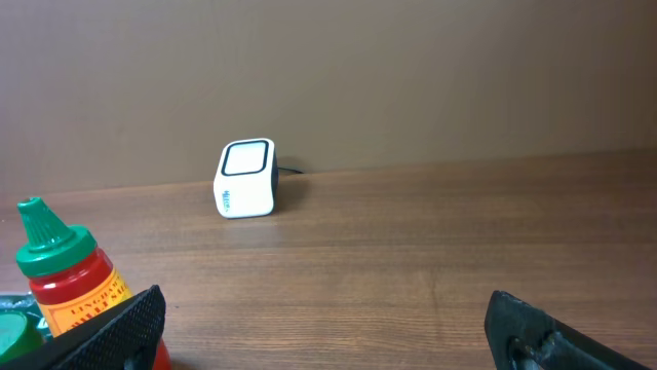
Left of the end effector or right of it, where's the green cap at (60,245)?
Hmm, left.
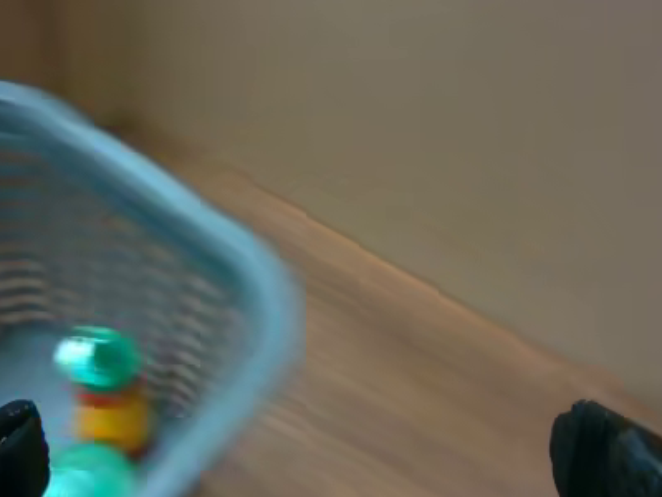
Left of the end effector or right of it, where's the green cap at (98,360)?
Hmm, left.
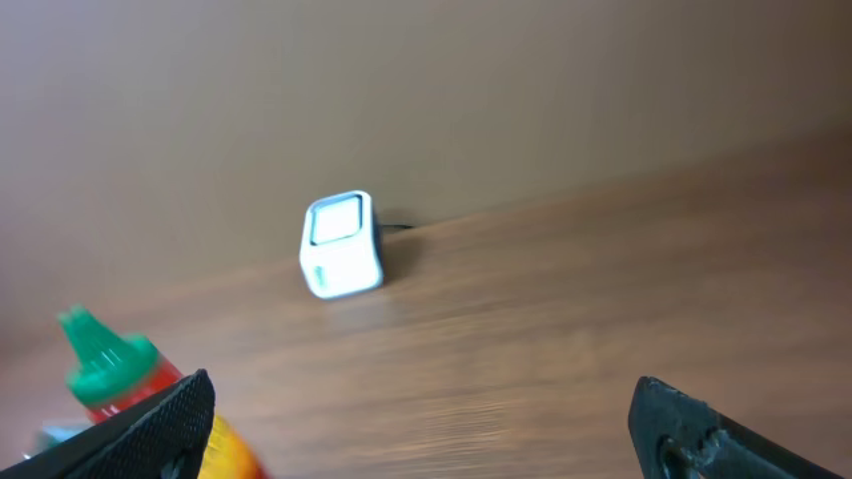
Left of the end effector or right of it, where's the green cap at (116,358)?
Hmm, left.
